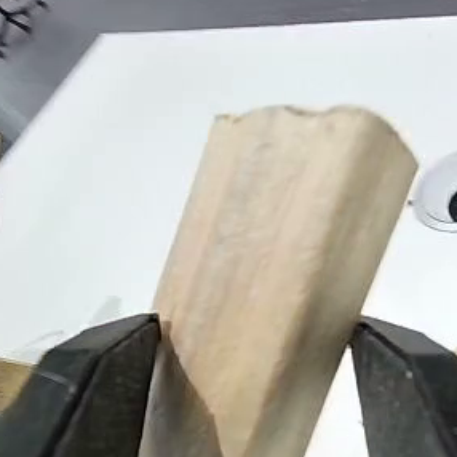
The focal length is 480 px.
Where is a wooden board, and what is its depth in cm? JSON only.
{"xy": [299, 190], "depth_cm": 8.5}
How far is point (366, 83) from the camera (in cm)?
36.2
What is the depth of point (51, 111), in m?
0.720
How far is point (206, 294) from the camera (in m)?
0.093
